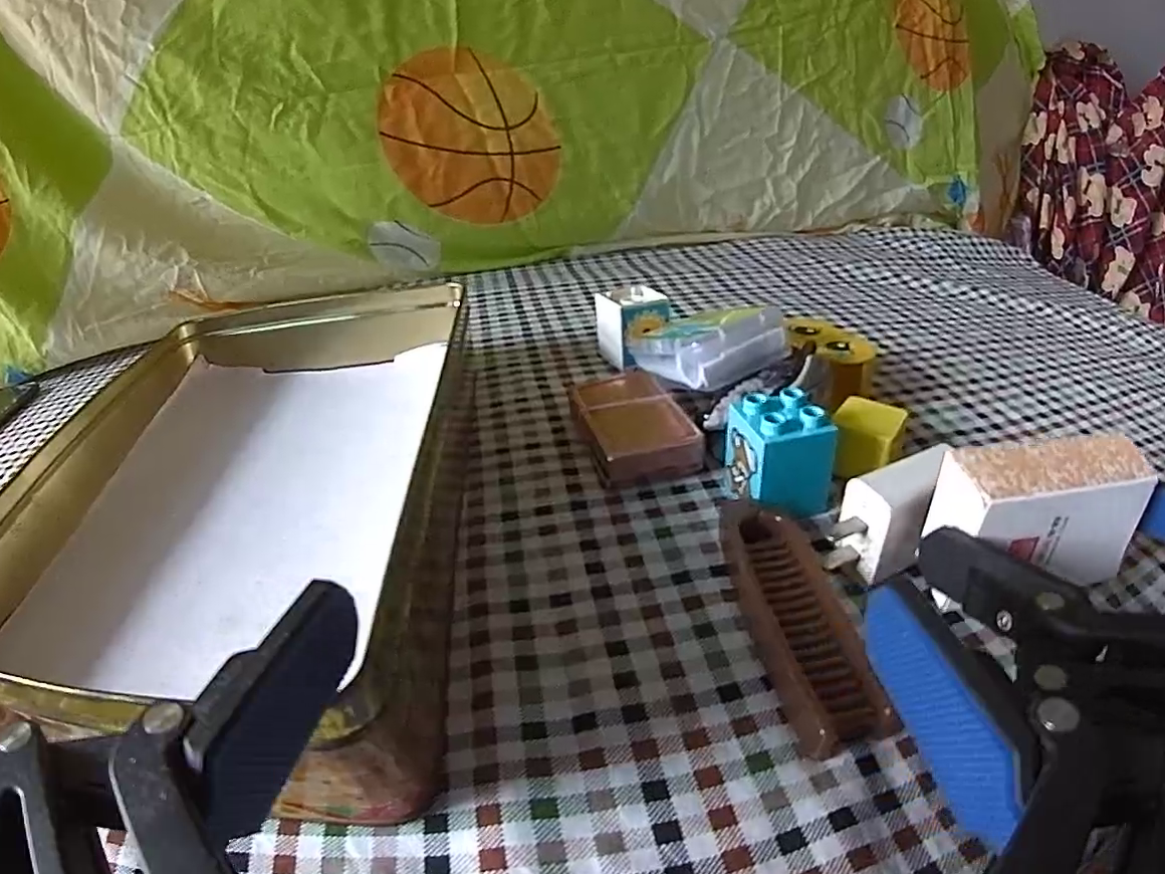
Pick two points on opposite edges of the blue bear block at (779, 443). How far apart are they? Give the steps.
Real size ~ 4.5 cm
Opposite edges: (770, 507), (788, 388)
Size in pixels = sqrt((788 - 770)**2 + (507 - 388)**2) = 120 px
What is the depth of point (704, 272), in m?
0.52
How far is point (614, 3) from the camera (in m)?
0.46
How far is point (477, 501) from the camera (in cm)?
24.5
